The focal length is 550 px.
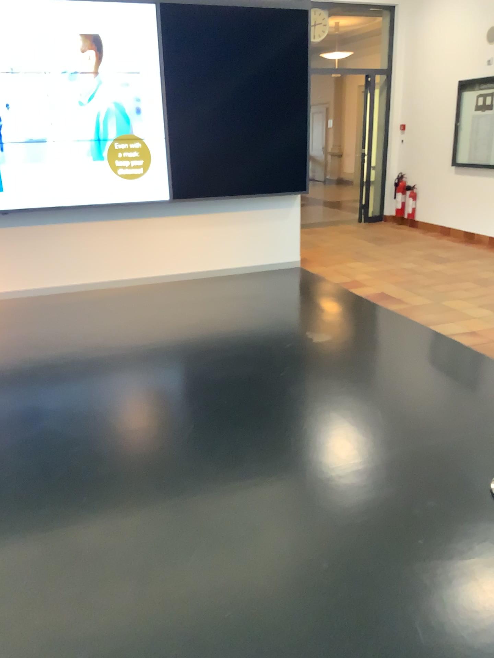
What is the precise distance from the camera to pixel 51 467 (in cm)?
266

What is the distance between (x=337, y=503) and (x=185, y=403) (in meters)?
1.22

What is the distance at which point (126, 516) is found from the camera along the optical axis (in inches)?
90.4

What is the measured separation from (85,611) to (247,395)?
5.50 feet

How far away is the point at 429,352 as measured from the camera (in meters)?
3.91

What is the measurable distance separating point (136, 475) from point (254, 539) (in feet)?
2.32

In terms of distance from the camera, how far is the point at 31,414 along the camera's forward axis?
10.5 feet

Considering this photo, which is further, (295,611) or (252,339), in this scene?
(252,339)

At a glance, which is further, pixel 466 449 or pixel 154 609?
pixel 466 449

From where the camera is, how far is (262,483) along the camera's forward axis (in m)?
2.50

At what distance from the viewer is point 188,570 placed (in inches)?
79.1

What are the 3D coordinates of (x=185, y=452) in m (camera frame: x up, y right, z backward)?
(-0.65, -0.30, -2.76)

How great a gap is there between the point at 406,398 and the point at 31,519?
83.1 inches

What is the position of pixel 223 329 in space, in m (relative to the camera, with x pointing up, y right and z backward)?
(-0.06, -0.18, -4.51)

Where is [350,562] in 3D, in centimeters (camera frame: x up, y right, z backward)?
(-89, 38, -202)

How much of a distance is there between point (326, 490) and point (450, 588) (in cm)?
66

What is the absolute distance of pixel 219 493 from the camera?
243cm

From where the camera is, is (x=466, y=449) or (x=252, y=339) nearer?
(x=466, y=449)

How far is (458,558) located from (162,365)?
7.63 feet

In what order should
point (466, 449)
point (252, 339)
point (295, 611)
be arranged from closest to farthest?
point (295, 611) → point (466, 449) → point (252, 339)

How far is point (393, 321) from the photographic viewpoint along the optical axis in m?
4.56

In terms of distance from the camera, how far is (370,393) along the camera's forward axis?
131 inches

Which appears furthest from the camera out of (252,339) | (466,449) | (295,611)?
(252,339)
